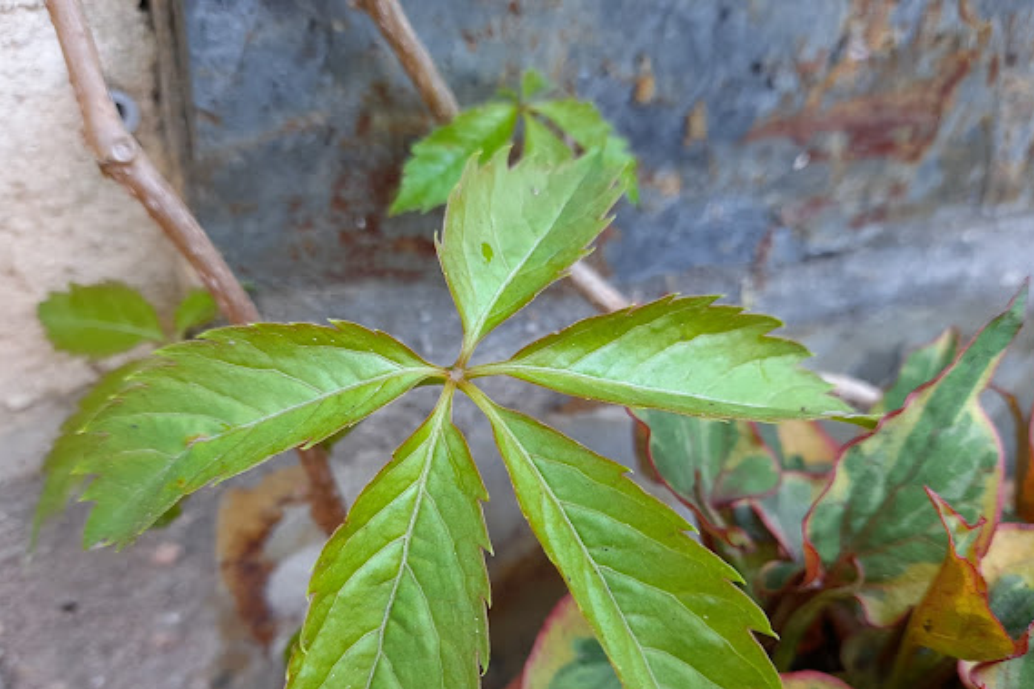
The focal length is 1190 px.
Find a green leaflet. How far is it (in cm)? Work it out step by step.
Position in the image: (680, 362)
Edges: (473, 369), (862, 417)
Span in the image = sqrt((862 - 473)^2 + (417 - 369)^2) = 392 px
Physical span: about 7.4 cm
Distance from the camera = focal length * physical span / span in the image = 1190 * 7.4 / 392 = 22.5 cm
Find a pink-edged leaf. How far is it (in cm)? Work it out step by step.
Position in the image: (900, 477)
Edges: (860, 597), (1024, 291)
Span in the image = sqrt((1024 - 860)^2 + (597 - 291)^2) = 347 px
Physical span: about 7.9 cm
Distance from the camera = focal length * physical span / span in the image = 1190 * 7.9 / 347 = 27.1 cm
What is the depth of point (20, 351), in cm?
29.0
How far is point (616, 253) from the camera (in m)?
0.34
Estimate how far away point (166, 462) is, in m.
0.21
